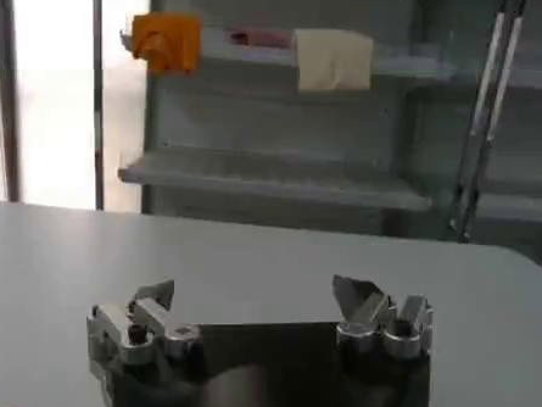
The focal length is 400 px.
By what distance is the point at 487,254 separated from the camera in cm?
61.2

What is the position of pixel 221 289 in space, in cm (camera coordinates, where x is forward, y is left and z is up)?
(42.6, 5.4, -9.1)

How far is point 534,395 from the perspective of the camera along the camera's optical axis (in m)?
0.323

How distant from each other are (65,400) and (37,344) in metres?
0.071

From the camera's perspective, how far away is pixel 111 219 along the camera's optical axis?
57.9cm

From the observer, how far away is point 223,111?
1480 millimetres

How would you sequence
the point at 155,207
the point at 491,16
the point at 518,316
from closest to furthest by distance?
the point at 518,316
the point at 491,16
the point at 155,207

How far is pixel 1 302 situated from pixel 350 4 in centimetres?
140.9

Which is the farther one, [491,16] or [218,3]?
[218,3]

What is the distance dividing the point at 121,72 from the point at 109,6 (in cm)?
25.7

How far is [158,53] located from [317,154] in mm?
700

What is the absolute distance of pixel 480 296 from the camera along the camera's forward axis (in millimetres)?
478

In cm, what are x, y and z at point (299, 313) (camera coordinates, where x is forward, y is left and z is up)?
(39.7, -2.7, -10.8)

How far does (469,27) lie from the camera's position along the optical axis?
1136mm

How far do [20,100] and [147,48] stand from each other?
1.011 m

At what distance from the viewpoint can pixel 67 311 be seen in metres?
0.354

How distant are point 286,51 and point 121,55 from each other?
84.5 cm

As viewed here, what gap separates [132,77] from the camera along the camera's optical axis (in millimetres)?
1593

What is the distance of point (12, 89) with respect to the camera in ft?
5.480

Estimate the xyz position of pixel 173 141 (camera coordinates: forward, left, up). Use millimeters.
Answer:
(1514, 372, 233)

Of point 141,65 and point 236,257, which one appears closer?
point 236,257

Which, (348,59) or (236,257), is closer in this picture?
(236,257)

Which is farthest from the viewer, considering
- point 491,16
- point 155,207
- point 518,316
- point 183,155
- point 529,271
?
point 155,207
